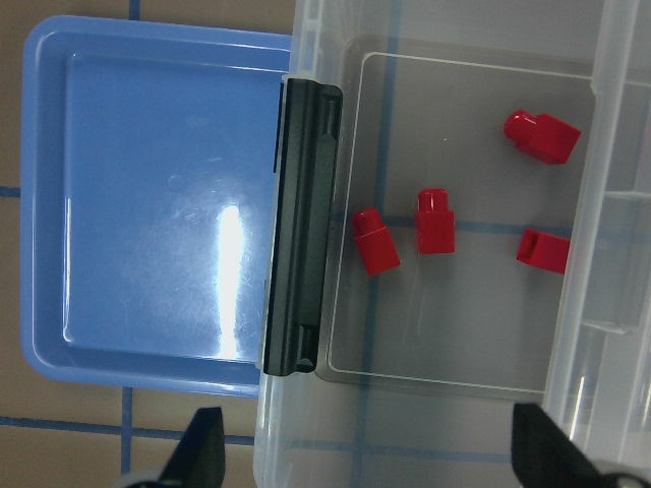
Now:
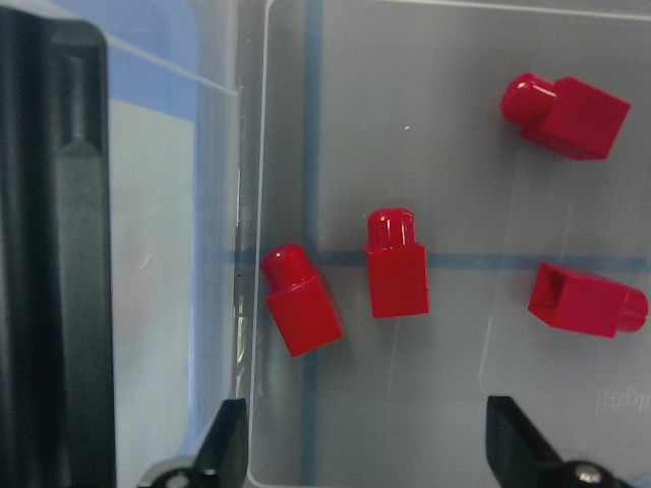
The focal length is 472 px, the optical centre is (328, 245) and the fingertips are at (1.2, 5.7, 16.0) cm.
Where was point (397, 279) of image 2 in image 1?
[436, 230]
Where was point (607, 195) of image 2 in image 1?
[567, 187]
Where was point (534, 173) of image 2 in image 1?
[522, 171]
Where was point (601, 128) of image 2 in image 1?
[562, 145]
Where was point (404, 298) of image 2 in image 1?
[440, 242]
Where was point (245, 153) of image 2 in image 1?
[343, 150]
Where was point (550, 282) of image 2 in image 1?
[530, 241]
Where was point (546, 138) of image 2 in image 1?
[530, 150]
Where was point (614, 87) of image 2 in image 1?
[572, 121]
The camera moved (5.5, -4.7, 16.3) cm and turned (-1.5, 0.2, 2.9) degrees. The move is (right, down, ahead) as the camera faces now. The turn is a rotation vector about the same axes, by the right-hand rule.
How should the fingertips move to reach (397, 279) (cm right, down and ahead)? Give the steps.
Match in image 1: (436, 230)
Lens distortion: small
Without the rotation = (436, 230) rotated by (1.5, -0.2, -2.9) degrees = (433, 212)
Parallax in y = 212 - 279 = -67 px
Pixels from centre = 212 - 245 = -33 px
Depth = (focal length * move down - pixels from centre * move ahead) / parallax = (472 * (-4.7) - (-33) * 16.3) / (-67) = (-2218.4 - (-537.9)) / (-67) = -1680.5 / (-67) = 25.1 cm
Right of the camera = (x - centre x) * depth / focal length = (397 - 328) * 25.1 / 472 = 3.7 cm
Down from the camera = (y - centre y) * depth / focal length = (279 - 245) * 25.1 / 472 = 1.8 cm
From the fingertips = (right, down, depth) - fingertips = (3.7, 1.8, 25.1) - (1.2, 5.7, 16.0) = (2.5, -3.9, 9.1) cm
Between the fingers? no
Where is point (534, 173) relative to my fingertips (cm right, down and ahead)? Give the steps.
Match in image 1: (522, 171)
Lens distortion: small
Without the rotation = (522, 171) rotated by (1.5, -0.2, -2.9) degrees = (517, 149)
Parallax in y = 149 - 173 = -24 px
Pixels from centre = 149 - 245 = -96 px
Depth = (focal length * move down - pixels from centre * move ahead) / parallax = (472 * (-4.7) - (-96) * 16.3) / (-24) = (-2218.4 - (-1564.8)) / (-24) = -653.6 / (-24) = 27.2 cm
Right of the camera = (x - centre x) * depth / focal length = (534 - 328) * 27.2 / 472 = 11.9 cm
Down from the camera = (y - centre y) * depth / focal length = (173 - 245) * 27.2 / 472 = -4.1 cm
From the fingertips = (right, down, depth) - fingertips = (11.9, -4.1, 27.2) - (1.2, 5.7, 16.0) = (10.7, -9.8, 11.2) cm
Between the fingers? no
